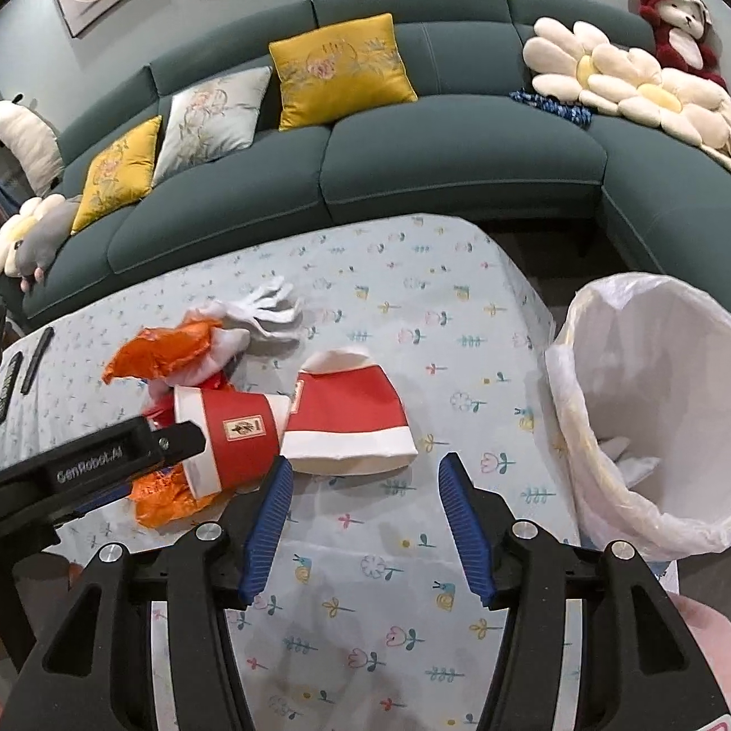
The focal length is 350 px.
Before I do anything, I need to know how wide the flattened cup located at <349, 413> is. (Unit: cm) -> The flattened cup located at <349, 413>: about 7.8 centimetres.
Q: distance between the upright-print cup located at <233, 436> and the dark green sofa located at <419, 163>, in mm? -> Close to 687 millimetres.
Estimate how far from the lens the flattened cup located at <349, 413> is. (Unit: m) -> That's 0.234 metres.
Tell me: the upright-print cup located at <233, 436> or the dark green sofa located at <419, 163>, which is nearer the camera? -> Pretty sure it's the upright-print cup.
